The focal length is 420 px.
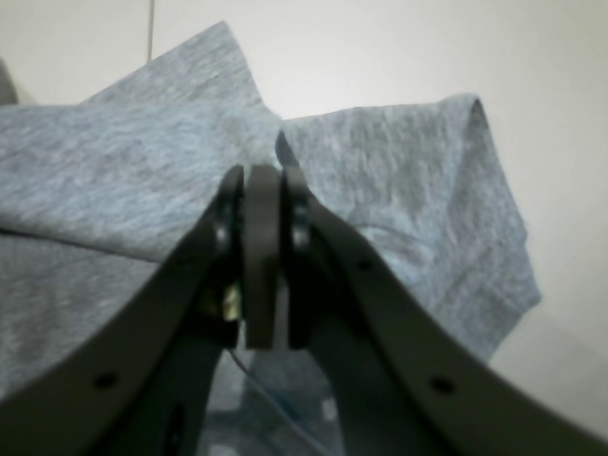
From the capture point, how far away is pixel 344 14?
7.02 inches

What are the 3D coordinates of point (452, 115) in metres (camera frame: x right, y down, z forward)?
(0.059, -0.045, 0.173)

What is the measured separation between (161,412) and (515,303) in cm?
15.9

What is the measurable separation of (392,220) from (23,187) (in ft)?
0.503

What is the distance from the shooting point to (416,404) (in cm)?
5.3

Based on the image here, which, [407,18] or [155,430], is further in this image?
[407,18]

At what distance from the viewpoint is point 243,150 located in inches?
6.63

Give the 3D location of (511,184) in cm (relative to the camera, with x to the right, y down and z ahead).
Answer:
(8.4, -1.8, 17.6)

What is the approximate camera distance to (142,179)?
0.165 meters

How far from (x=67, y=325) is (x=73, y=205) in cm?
5.1

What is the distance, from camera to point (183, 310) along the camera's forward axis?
69 millimetres

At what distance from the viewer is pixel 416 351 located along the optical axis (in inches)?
2.46

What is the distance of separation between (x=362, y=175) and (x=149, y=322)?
11.7cm

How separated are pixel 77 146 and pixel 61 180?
16 mm

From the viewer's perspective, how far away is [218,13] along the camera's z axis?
0.181 metres

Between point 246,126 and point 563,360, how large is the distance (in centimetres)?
16.3

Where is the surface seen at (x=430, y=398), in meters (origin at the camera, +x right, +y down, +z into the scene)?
(0.016, 0.022, 0.054)

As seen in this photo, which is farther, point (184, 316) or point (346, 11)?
point (346, 11)

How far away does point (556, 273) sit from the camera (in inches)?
6.98

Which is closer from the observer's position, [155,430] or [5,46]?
[155,430]

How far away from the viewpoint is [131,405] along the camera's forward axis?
50mm
